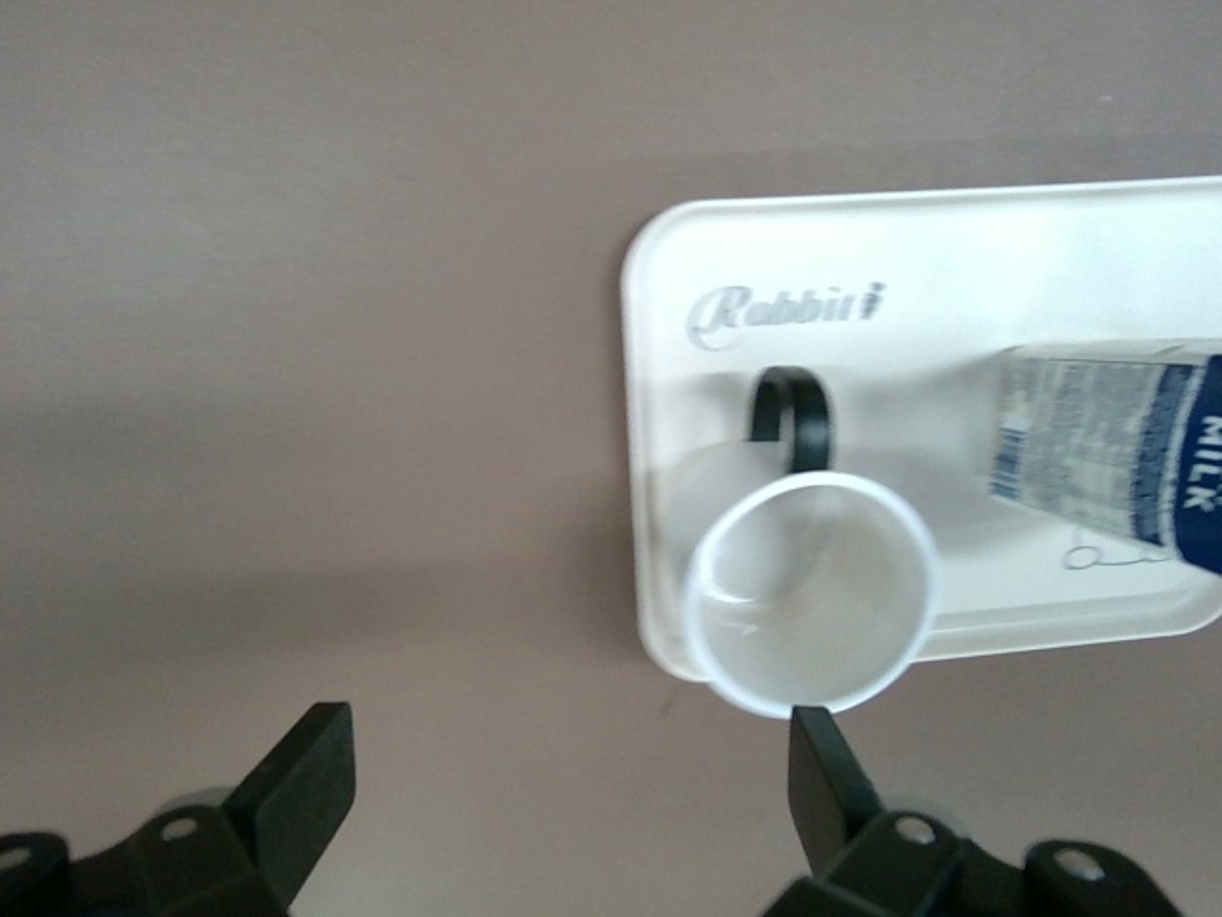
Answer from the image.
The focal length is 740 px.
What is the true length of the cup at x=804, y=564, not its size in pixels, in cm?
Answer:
12.4 cm
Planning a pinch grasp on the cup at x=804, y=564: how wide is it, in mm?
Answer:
88 mm
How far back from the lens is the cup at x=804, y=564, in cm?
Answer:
35.5 cm
